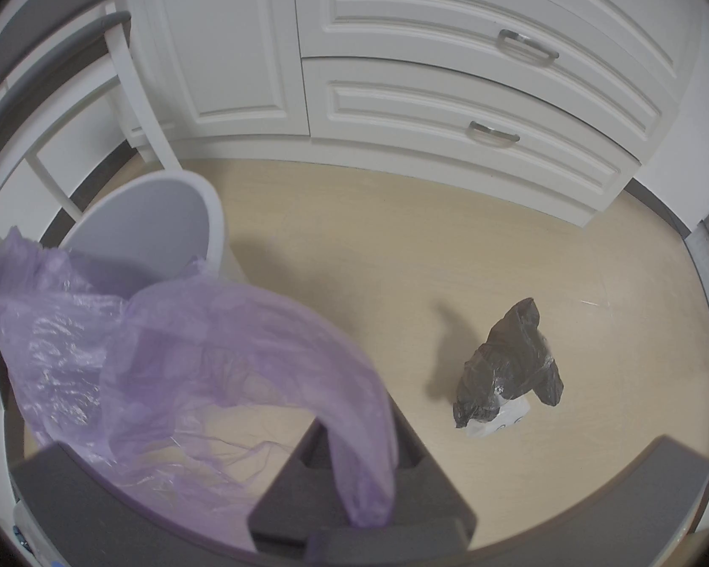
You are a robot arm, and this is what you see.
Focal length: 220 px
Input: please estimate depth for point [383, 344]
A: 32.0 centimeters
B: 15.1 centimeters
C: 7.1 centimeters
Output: A
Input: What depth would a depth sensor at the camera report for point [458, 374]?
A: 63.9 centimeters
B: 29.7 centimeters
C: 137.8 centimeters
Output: B
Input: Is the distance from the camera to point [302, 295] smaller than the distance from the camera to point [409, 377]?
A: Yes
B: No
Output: B
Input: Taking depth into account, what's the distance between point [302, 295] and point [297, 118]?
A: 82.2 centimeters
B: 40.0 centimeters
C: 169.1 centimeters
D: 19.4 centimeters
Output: B
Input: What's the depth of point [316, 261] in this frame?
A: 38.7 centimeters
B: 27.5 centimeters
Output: A
